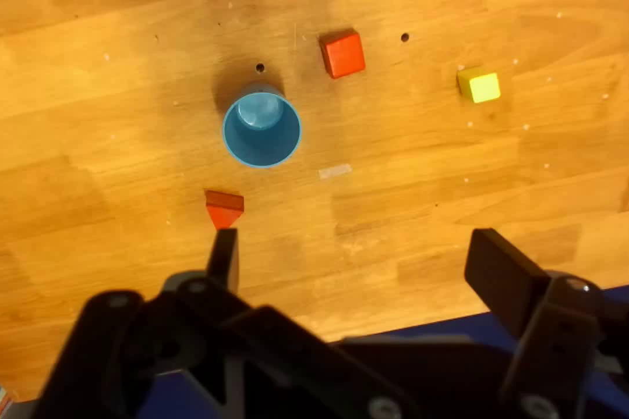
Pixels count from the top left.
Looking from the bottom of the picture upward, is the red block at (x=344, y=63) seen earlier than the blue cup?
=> no
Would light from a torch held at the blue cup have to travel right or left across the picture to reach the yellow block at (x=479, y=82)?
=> right
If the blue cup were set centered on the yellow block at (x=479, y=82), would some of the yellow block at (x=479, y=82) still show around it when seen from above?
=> no
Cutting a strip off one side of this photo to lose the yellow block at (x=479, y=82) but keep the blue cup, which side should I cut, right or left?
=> right
